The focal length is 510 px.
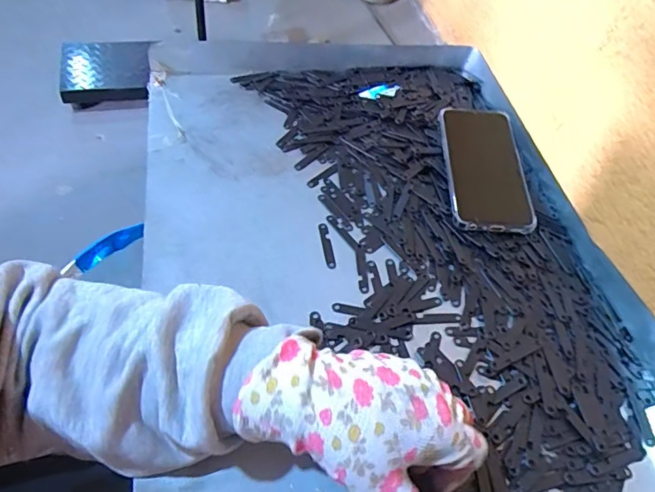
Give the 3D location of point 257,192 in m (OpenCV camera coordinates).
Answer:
(-0.068, -0.052, 0.489)

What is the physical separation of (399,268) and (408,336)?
2.73 inches

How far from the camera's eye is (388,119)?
57.4 cm

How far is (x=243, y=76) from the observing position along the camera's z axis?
604mm

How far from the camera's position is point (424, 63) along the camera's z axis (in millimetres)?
645

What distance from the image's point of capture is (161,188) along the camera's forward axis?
0.476 metres

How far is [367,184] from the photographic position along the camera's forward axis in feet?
1.691

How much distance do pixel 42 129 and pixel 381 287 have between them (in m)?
1.671

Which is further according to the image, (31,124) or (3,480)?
(31,124)

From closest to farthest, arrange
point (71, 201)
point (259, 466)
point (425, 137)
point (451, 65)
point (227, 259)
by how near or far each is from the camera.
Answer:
1. point (259, 466)
2. point (227, 259)
3. point (425, 137)
4. point (451, 65)
5. point (71, 201)

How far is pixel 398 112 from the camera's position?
579 millimetres

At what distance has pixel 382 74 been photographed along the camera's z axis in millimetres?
632

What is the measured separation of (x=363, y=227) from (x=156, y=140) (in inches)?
9.01

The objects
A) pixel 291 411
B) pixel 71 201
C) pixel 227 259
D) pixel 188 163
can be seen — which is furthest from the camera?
pixel 71 201

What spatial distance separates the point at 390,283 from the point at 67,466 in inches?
14.48

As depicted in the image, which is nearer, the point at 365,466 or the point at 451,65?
the point at 365,466

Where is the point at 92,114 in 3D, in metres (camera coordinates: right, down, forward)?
(-0.795, -0.447, 1.713)

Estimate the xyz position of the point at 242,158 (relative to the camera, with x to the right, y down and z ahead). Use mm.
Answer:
(-88, -90, 521)

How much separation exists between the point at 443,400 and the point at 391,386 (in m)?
0.033

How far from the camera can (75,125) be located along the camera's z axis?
170.8 cm

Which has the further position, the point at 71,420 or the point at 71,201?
the point at 71,201

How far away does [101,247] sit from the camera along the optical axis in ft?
1.934

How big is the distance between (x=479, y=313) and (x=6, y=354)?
343mm
